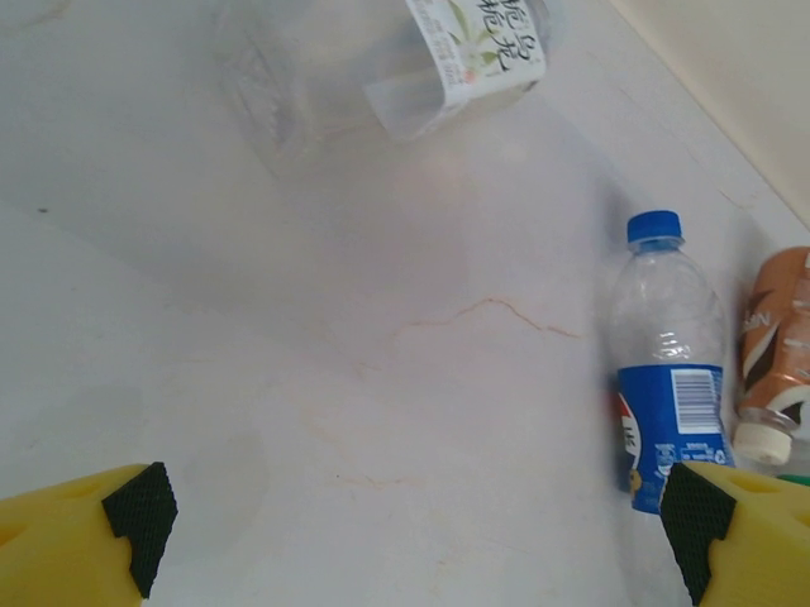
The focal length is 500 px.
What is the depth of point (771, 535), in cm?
6.6
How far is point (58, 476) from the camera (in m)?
0.155
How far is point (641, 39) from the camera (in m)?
0.406
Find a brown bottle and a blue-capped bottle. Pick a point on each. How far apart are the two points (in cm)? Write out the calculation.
Brown bottle: pixel (775, 353), depth ≈ 35.2 cm
Blue-capped bottle: pixel (667, 328), depth ≈ 26.9 cm
Offset in the image plane ≈ 12.4 cm
Depth offset = 35.2 − 26.9 = 8.3 cm
Straight-line distance = √(offset in the image plane² + depth offset²) = √(12.4² + 8.3²) = 14.9 cm
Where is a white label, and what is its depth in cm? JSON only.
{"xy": [485, 47], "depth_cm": 22.7}
